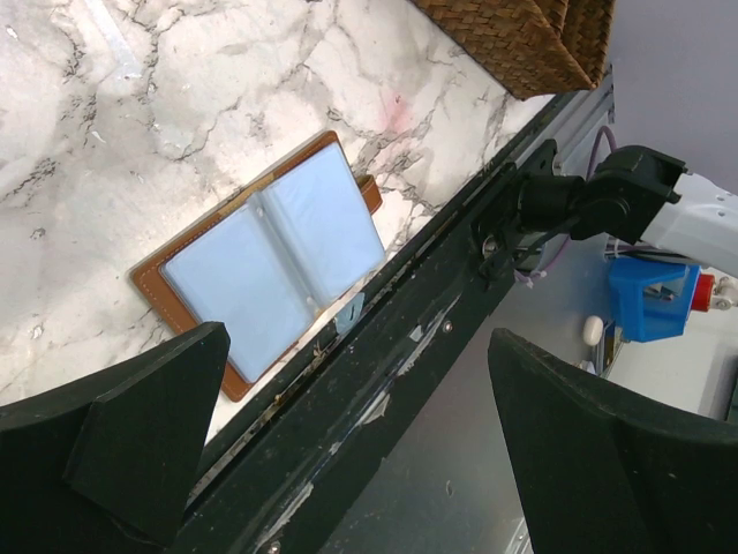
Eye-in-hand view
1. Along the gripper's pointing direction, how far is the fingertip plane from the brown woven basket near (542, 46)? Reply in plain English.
Approximately 30.2 cm.
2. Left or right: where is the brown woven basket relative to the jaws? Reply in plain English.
Right.
